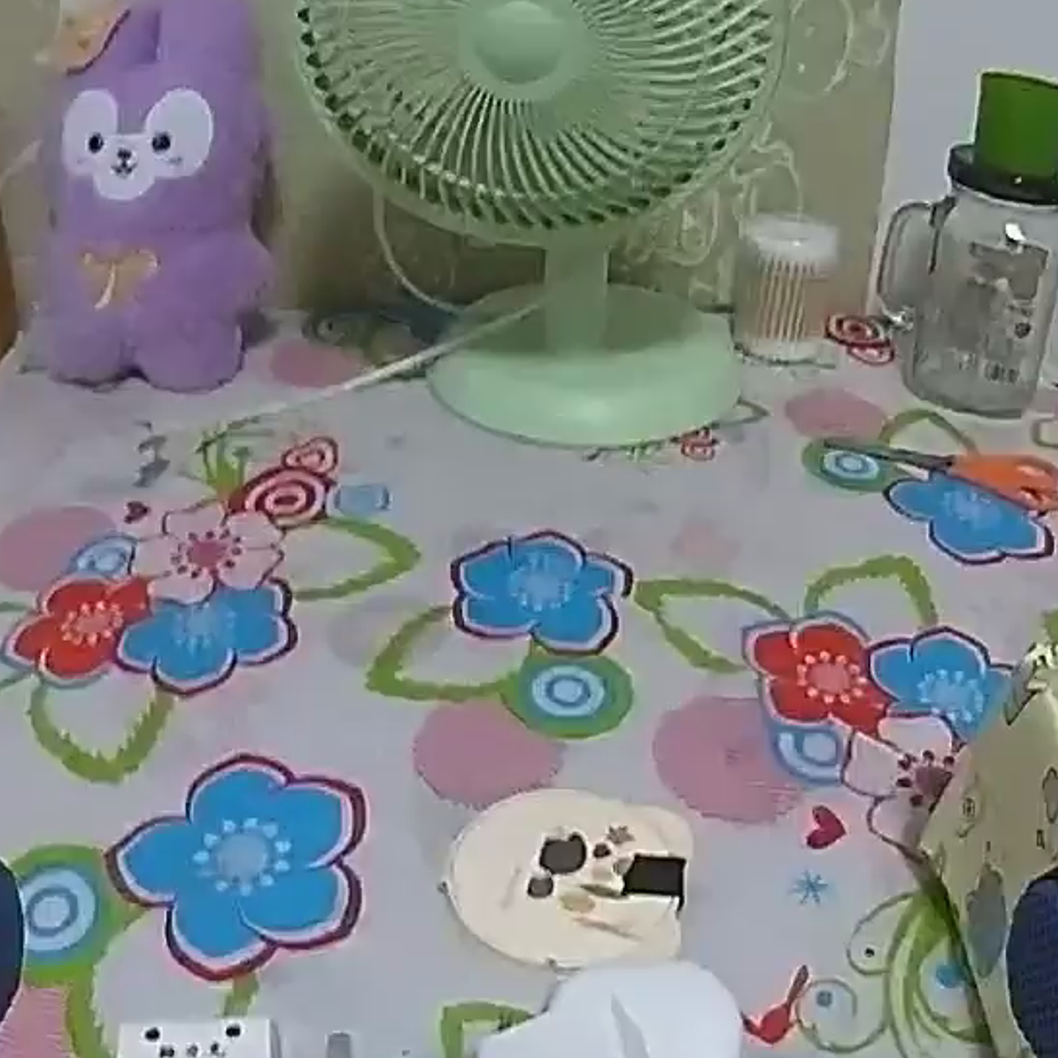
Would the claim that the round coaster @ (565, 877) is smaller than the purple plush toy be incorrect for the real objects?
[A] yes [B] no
[B]
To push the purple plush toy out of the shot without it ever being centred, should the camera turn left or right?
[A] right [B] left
[A]
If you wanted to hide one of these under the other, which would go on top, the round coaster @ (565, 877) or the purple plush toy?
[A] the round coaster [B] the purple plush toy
[B]
